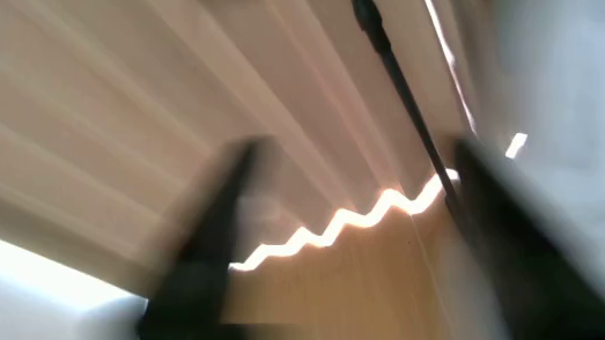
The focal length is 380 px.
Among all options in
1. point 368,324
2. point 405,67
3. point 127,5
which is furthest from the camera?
point 368,324

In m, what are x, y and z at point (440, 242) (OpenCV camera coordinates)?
(0.437, 0.229, 1.177)

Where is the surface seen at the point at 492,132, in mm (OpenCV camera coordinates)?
(570, -114, 1096)

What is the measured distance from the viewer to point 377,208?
135.2cm

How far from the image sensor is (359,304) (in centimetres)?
121.6

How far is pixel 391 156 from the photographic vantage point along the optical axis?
1.152m

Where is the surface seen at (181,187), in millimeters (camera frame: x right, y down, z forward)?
(-358, 52, 1138)

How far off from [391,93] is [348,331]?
2.447 feet

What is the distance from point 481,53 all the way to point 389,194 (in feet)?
1.933

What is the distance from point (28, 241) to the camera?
4.046ft

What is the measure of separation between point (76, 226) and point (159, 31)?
0.758m

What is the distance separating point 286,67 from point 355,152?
38.0cm

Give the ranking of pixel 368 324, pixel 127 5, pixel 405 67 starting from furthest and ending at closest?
1. pixel 368 324
2. pixel 405 67
3. pixel 127 5

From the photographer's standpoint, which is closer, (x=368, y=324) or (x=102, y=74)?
(x=102, y=74)

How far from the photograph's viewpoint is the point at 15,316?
114.6 centimetres

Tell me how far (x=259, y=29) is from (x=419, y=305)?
0.885 m

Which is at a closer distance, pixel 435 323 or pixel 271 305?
pixel 435 323

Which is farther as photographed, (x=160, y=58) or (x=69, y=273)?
(x=69, y=273)

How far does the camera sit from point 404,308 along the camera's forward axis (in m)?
1.131

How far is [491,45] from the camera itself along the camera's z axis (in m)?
0.872

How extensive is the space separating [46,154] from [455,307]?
1153 millimetres

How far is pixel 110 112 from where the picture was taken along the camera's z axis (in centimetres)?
90.2

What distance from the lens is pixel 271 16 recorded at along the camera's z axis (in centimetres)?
78.3
